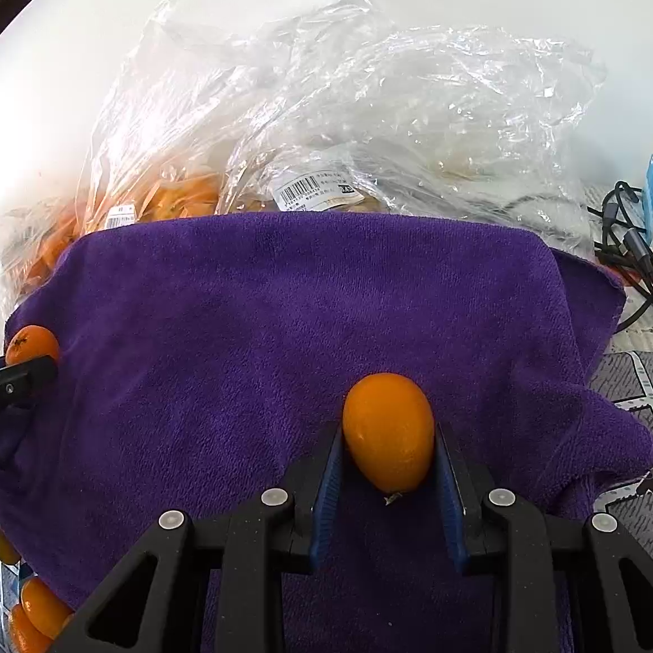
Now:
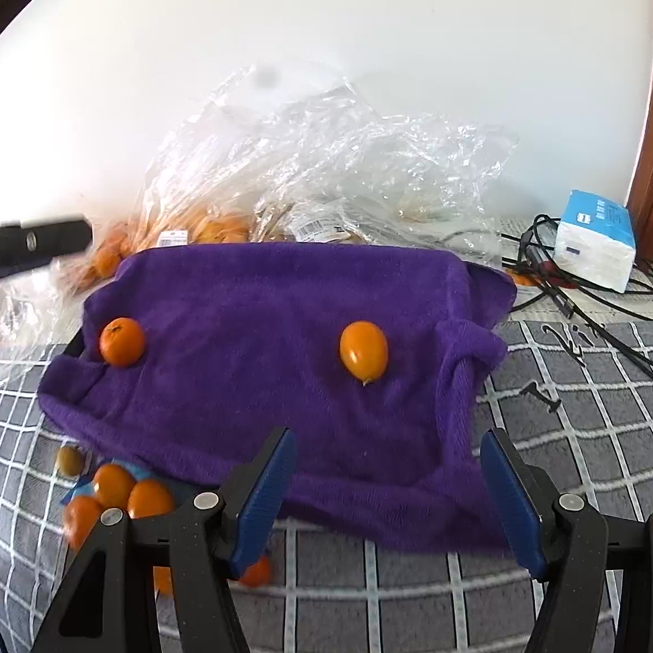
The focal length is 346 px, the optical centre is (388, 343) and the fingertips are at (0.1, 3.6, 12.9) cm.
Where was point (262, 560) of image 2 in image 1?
out of view
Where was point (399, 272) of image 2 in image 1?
[446, 263]
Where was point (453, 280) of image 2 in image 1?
[543, 286]
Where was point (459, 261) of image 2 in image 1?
[546, 249]
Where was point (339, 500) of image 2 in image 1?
out of view
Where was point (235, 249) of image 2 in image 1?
[188, 226]
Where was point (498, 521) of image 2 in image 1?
out of view
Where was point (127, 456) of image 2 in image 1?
[48, 572]
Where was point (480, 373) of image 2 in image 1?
[602, 484]
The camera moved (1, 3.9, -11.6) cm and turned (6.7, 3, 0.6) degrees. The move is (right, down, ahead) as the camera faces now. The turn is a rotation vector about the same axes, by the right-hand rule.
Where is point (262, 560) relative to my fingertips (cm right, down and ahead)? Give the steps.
Same point in image 1: out of view, so can't triangulate
Estimated depth ≈ 14.2 cm
Right of the camera ≈ -6.4 cm
Down from the camera ≈ 11.0 cm
From the fingertips = (right, down, depth) - fingertips = (-6.4, 11.0, 14.2) - (0.1, 3.6, 12.9) = (-6.5, 7.4, 1.3) cm
Between the fingers? no
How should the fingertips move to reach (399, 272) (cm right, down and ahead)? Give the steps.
Same point in image 1: (446, 263)
Lens distortion: small
Corrected for the turn = (446, 263) rotated by (-6.7, -3, -0.6) degrees = (426, 305)
Disparity in y = 305 - 272 = 33 px
Pixels from centre = 305 - 343 = -38 px
Depth = (focal length · move down - pixels from centre · move ahead) / disparity = (346 · 3.9 - (-38) · (-11.6)) / 33 = (1349.4 - 440.8) / 33 = 908.6 / 33 = 27.5 cm
Right of the camera ≈ 0.8 cm
Down from the camera ≈ -5.8 cm
From the fingertips = (right, down, depth) - fingertips = (0.8, -5.8, 27.5) - (0.1, 3.6, 12.9) = (0.7, -9.4, 14.6) cm
Between the fingers? no
